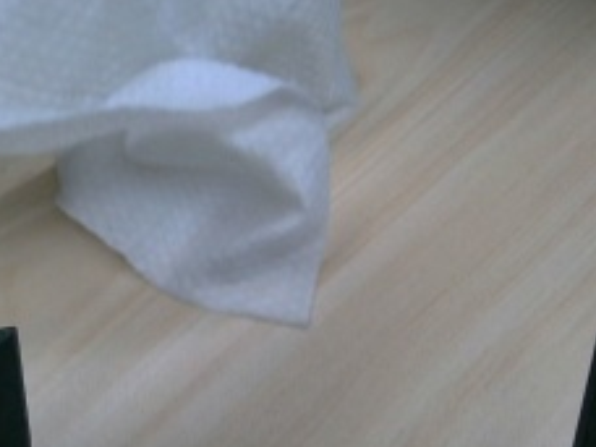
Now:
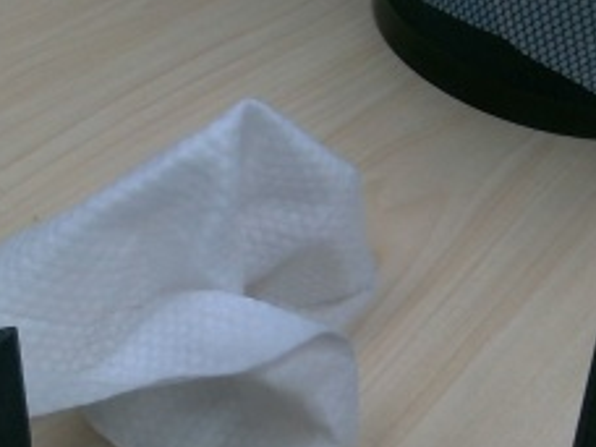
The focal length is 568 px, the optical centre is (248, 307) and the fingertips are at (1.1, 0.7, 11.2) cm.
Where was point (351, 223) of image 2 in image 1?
[327, 11]
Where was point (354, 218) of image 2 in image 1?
[330, 6]
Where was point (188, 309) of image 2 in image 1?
[155, 77]
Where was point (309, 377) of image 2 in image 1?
[278, 143]
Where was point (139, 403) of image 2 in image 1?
[111, 186]
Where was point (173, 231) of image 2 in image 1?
out of view
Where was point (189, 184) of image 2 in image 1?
out of view
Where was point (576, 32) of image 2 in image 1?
out of view
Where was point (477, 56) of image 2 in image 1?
out of view
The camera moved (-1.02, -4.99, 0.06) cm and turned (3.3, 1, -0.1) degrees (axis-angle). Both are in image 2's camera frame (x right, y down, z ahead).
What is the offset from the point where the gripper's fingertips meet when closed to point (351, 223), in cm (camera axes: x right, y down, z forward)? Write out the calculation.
Match in image 1: (327, 11)
Lens distortion: small
Corrected for the turn = (327, 11) rotated by (-3.3, -1, 0.1) degrees = (315, 52)
Disparity in y = 52 - 223 = -171 px
Pixels from centre = 52 - 307 = -255 px
Depth = (focal length × move down - pixels from centre × move ahead) / disparity = (568 × (-4.99) - (-255) × 0.06) / (-171) = (-2834.32 - (-15.3)) / (-171) = -2819.02 / (-171) = 16.5 cm
Right of the camera = (x - centre x) × depth / focal length = (351 - 248) × 16.5 / 568 = 3.0 cm
Down from the camera = (y - centre y) × depth / focal length = (223 - 307) × 16.5 / 568 = -2.4 cm
From the fingertips = (right, down, depth) - fingertips = (3.0, -2.4, 16.5) - (1.1, 0.7, 11.2) = (1.9, -3.1, 5.3) cm
Is that point where the fingertips would close? no
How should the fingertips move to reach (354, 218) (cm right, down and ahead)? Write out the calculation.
Match in image 1: (330, 6)
Lens distortion: small
Corrected for the turn = (330, 6) rotated by (-3.3, -1, 0.1) degrees = (318, 47)
Disparity in y = 47 - 218 = -171 px
Pixels from centre = 47 - 307 = -260 px
Depth = (focal length × move down - pixels from centre × move ahead) / disparity = (568 × (-4.99) - (-260) × 0.06) / (-171) = (-2834.32 - (-15.6)) / (-171) = -2818.72 / (-171) = 16.5 cm
Right of the camera = (x - centre x) × depth / focal length = (354 - 248) × 16.5 / 568 = 3.1 cm
Down from the camera = (y - centre y) × depth / focal length = (218 - 307) × 16.5 / 568 = -2.6 cm
From the fingertips = (right, down, depth) - fingertips = (3.1, -2.6, 16.5) - (1.1, 0.7, 11.2) = (2.0, -3.3, 5.3) cm
Is that point where the fingertips would close? no
